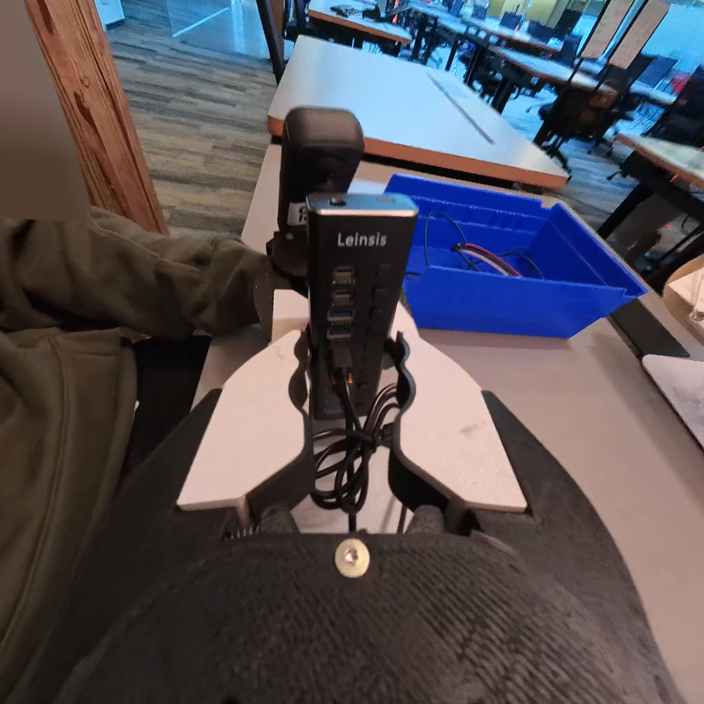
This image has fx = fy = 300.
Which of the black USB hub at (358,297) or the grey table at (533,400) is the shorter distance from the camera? the black USB hub
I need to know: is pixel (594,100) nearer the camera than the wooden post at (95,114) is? no
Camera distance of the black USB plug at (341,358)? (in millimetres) 171 mm
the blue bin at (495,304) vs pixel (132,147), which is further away pixel (132,147)
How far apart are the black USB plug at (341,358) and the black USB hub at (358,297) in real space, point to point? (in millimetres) 39 mm
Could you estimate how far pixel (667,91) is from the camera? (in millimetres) 4269 mm
